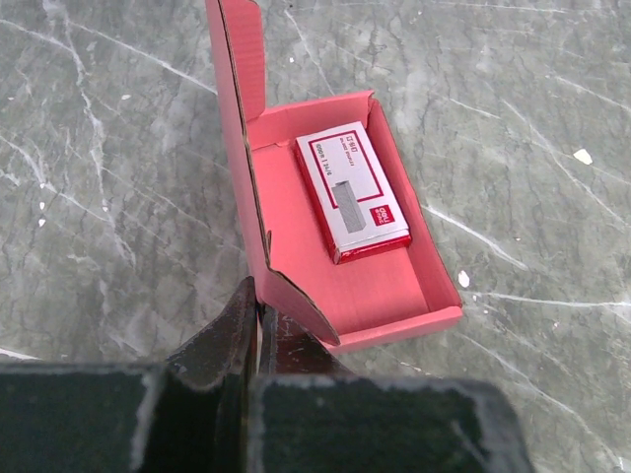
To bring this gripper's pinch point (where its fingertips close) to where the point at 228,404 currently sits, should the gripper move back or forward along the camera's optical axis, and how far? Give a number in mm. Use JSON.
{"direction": "back", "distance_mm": 102}

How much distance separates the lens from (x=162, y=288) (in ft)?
0.69

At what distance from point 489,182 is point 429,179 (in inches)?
1.30

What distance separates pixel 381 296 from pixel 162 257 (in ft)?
0.37

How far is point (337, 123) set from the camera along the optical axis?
0.789 ft

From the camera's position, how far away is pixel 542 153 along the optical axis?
25.2 centimetres

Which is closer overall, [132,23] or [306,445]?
[306,445]

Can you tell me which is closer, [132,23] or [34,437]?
[34,437]

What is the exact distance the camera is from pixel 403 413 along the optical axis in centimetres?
3.2

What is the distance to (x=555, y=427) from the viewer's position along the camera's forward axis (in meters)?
0.19

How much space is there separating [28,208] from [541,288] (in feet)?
0.91

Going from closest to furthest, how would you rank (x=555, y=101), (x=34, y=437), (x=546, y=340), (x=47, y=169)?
1. (x=34, y=437)
2. (x=546, y=340)
3. (x=47, y=169)
4. (x=555, y=101)

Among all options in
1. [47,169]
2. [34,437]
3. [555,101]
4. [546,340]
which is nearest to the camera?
[34,437]

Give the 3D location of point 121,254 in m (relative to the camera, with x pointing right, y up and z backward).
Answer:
(-0.103, -0.010, -0.218)

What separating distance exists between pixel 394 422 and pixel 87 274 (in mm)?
220

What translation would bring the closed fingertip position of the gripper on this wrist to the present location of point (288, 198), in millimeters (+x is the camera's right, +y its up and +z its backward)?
(2, 39, -82)

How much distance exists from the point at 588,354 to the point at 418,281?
3.31 inches

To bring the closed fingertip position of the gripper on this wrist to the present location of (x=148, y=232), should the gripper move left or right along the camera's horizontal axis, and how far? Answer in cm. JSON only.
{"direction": "left", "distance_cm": 7.3}

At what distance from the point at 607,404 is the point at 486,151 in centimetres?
13.9

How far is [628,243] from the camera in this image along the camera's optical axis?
0.756ft

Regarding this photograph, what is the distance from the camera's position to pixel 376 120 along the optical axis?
0.23 m

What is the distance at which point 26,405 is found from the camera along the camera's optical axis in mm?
31

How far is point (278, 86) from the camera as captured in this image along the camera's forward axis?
266mm

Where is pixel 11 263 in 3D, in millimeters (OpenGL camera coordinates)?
(-162, -14, -214)

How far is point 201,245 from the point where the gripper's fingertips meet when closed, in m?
0.09

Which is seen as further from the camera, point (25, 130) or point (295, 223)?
point (25, 130)

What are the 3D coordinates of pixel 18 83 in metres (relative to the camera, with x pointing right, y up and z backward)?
(-0.195, 0.101, -0.263)
